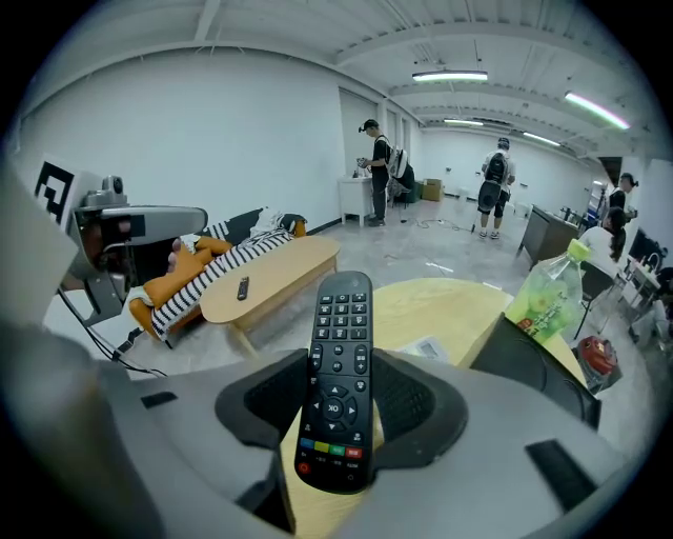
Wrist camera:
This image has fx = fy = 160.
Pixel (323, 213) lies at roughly 257 cm from the camera.
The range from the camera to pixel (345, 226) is 276 cm.
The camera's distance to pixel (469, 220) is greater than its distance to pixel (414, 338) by 251 cm.
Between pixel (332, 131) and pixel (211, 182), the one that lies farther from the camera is pixel (332, 131).
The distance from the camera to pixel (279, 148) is 164 cm.
